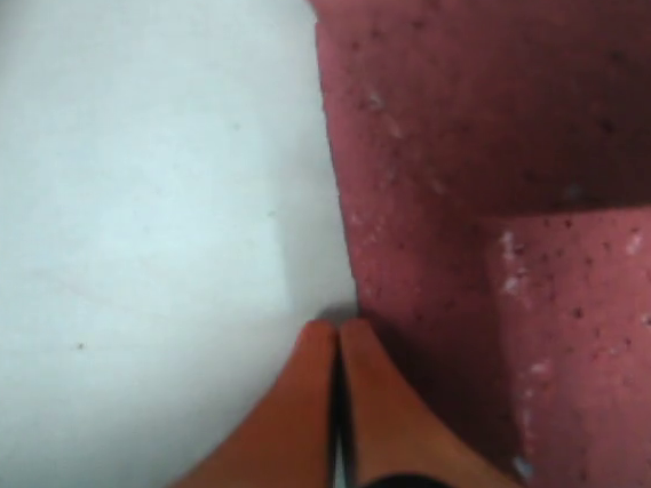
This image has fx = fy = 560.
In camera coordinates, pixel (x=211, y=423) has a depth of 11.9 centimetres.
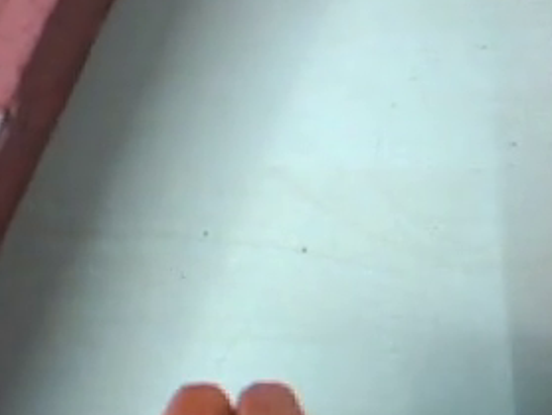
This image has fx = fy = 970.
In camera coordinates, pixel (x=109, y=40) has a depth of 17.9 centimetres.
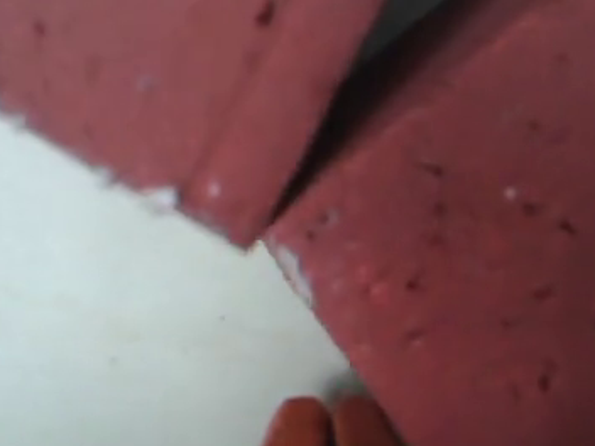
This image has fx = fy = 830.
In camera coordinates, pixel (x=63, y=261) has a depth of 12.4 centimetres.
